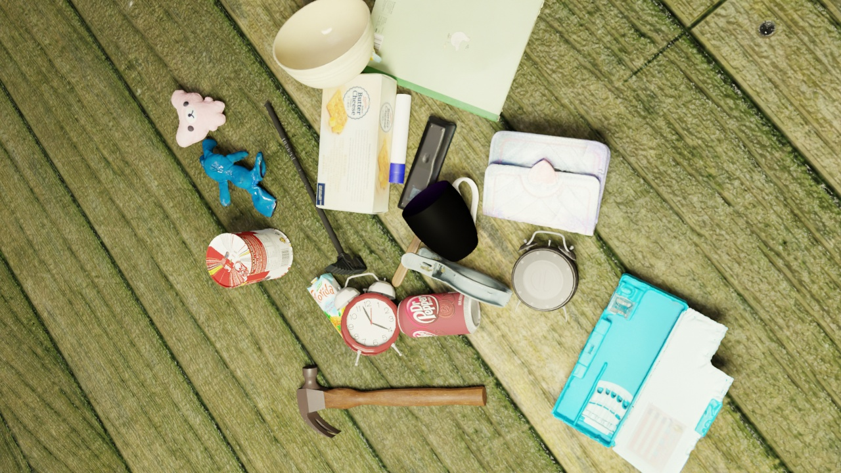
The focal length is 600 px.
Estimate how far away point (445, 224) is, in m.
0.83
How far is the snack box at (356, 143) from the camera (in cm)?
92.9
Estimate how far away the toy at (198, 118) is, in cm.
104.3
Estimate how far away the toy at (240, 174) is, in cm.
101.6
